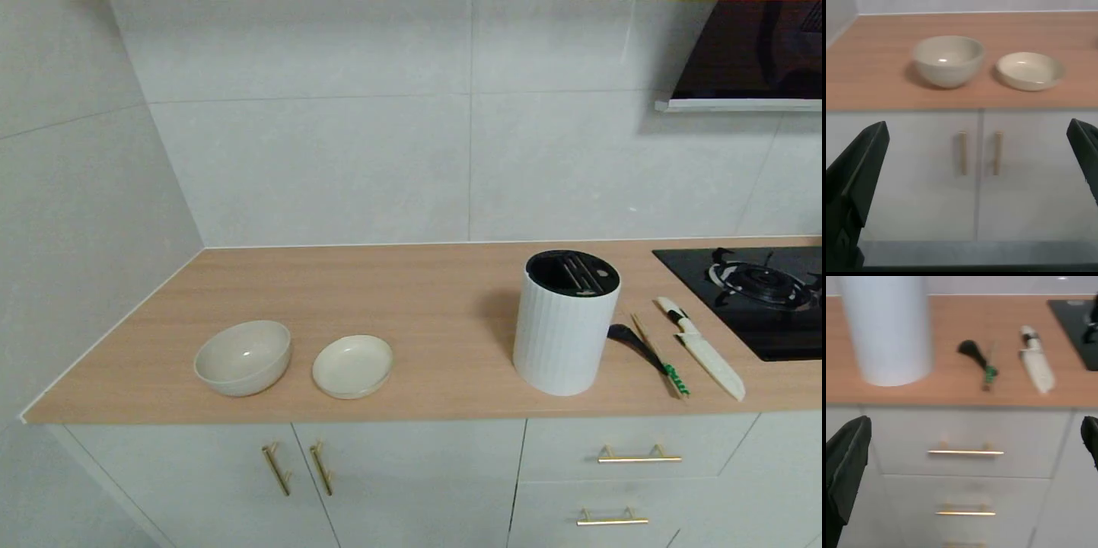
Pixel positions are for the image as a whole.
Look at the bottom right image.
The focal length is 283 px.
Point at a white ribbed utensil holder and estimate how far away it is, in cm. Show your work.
Position in the image: (887, 328)
Endpoints: (851, 332), (929, 325)
Span in the image = √((929 − 851)² + (332 − 325)²) = 78 px
Real span ≈ 12.7 cm
Depth = focal length × real span ÷ span in the image = 283 × 12.7 ÷ 78 = 46.1 cm
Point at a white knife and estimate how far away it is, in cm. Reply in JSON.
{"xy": [1036, 359], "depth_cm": 53.7}
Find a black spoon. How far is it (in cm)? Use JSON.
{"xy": [976, 354], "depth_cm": 54.4}
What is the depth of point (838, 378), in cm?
50.9
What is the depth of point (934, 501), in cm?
70.3
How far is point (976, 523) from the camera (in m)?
0.768
